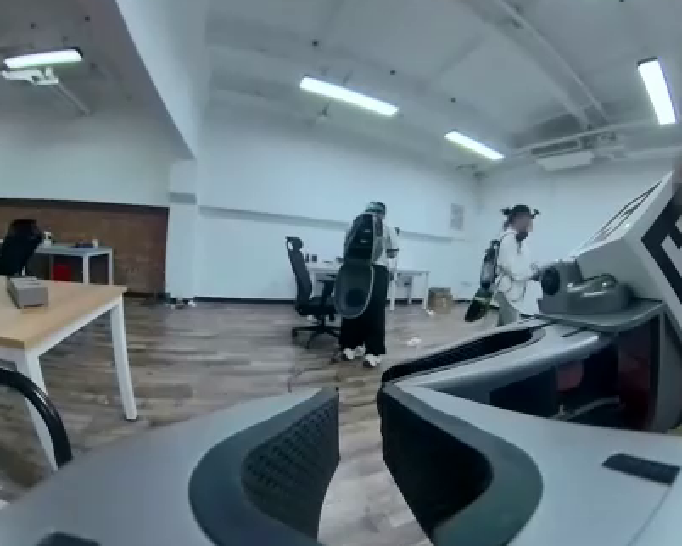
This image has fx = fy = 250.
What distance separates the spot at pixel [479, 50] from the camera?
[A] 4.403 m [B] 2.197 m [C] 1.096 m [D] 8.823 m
B

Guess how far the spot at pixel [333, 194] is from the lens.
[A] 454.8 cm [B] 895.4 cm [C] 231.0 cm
A

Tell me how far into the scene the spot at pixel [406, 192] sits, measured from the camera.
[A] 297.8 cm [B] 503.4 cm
B

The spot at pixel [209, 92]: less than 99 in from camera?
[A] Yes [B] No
B

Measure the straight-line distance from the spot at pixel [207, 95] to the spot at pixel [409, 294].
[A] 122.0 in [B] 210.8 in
B

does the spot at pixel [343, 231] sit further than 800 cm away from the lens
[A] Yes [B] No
B

